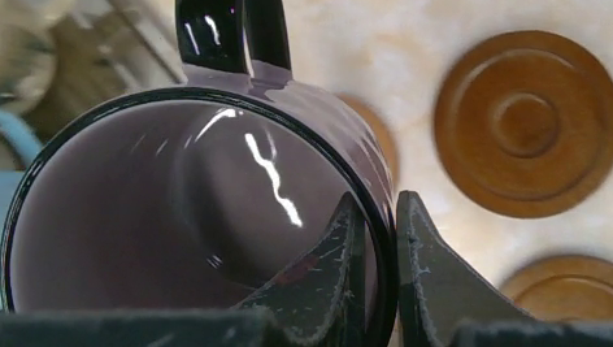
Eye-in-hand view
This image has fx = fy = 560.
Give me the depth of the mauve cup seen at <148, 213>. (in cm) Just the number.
16.1
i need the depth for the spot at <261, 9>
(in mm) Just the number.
138
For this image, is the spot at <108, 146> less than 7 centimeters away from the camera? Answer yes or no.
No.
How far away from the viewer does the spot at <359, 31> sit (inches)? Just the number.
13.9
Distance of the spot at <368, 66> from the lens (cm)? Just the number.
35.2
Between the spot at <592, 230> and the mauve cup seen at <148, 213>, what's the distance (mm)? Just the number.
254
